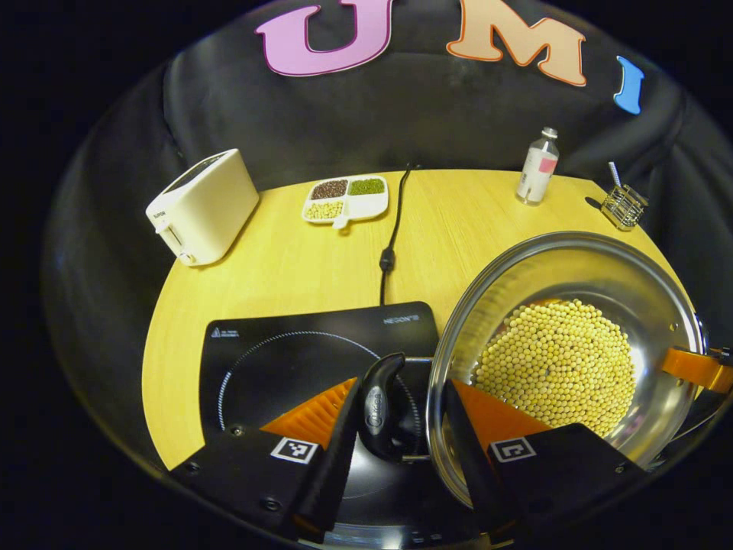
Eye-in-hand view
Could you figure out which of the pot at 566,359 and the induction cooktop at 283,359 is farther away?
Of the pot at 566,359 and the induction cooktop at 283,359, the one sitting further away is the induction cooktop.

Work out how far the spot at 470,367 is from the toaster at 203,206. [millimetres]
A string stretched from the spot at 470,367 to the toaster at 203,206 would measure 430 mm.

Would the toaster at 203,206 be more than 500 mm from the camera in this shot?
no

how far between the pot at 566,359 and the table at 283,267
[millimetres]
The real-world distance between the pot at 566,359 and the table at 283,267 is approximately 371 mm.

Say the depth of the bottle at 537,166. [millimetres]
The distance from the camera to the bottle at 537,166 comes out to 317 mm.

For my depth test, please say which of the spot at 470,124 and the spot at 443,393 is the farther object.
Comparing the spot at 470,124 with the spot at 443,393, the object at greater depth is the spot at 470,124.

